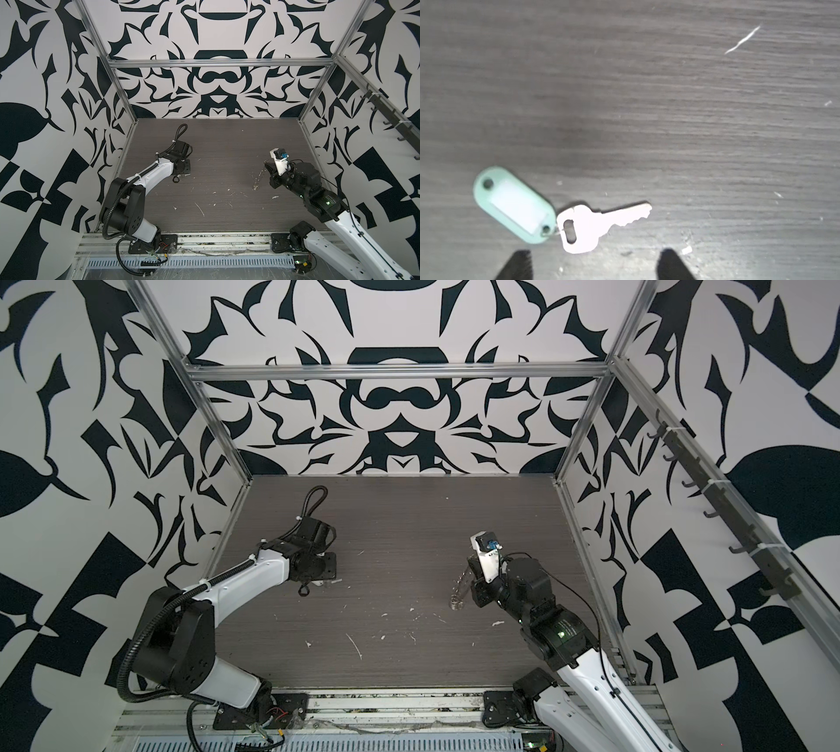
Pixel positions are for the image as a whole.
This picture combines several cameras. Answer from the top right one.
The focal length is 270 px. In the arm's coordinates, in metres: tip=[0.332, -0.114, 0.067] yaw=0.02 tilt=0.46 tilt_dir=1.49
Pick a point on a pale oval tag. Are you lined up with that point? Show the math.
Pale oval tag: pixel (514, 206)
Where the gripper would land: (584, 210)
Gap right in the picture: about -0.038 m
Gap up in the picture: about 0.003 m
Picture right, in the arm's axes = (cos(yaw), sin(yaw)) = (cos(0.02), sin(0.02)) = (1.000, 0.020)
Picture up, in the arm's axes = (-sin(yaw), cos(yaw)) = (-0.020, 1.000)
Move = gap right * picture right + gap up * picture up = -0.038 * (1.000, 0.020) + 0.003 * (-0.020, 1.000) = (-0.038, 0.002) m
Target = tip + move = (0.332, -0.114) + (-0.038, 0.002) = (0.294, -0.112) m
Distance to move = sqrt((-0.038)^2 + 0.002^2) = 0.038 m
Lined up (within 0.02 m)? 0.038 >= 0.02, so no
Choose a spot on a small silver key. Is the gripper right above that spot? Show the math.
Small silver key: pixel (598, 222)
Where the gripper would land: (584, 210)
Gap right in the picture: about 0.009 m
Gap up in the picture: about -0.007 m
Picture right, in the arm's axes = (cos(yaw), sin(yaw)) = (cos(0.02), sin(0.02)) = (1.000, 0.020)
Picture up, in the arm's axes = (-sin(yaw), cos(yaw)) = (-0.020, 1.000)
Move = gap right * picture right + gap up * picture up = 0.009 * (1.000, 0.020) + (-0.007) * (-0.020, 1.000) = (0.009, -0.007) m
Target = tip + move = (0.332, -0.114) + (0.009, -0.007) = (0.341, -0.121) m
Distance to move = sqrt(0.009^2 + (-0.007)^2) = 0.011 m
Lined up (within 0.02 m)? 0.011 < 0.02, so yes
